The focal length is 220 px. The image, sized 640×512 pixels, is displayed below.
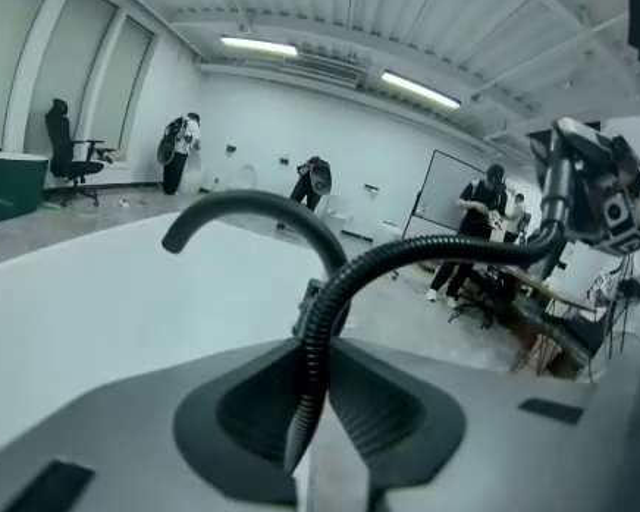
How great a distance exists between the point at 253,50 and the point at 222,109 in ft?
3.972

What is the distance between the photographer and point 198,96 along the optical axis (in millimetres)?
3251

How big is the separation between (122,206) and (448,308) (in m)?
3.836

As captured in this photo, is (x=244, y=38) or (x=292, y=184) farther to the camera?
(x=292, y=184)

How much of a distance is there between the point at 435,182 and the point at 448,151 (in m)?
1.784

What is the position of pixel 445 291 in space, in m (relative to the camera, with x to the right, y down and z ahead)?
(1.593, 0.475, 2.620)

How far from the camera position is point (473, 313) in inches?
89.29

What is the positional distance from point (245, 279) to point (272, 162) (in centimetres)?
350.4

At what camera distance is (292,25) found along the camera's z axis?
1.791 metres

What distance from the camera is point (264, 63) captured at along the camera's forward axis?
285.0 cm

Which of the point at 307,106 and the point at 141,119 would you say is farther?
the point at 307,106

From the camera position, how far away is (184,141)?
2.732 metres

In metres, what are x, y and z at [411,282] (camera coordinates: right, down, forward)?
(1.144, 0.345, 2.670)

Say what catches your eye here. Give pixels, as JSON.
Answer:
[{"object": "hose", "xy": [323, 310]}]

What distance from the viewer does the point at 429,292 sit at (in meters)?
2.369

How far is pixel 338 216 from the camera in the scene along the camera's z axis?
3.477 metres

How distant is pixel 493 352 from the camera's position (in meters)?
1.605

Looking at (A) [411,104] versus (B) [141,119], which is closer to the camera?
(B) [141,119]
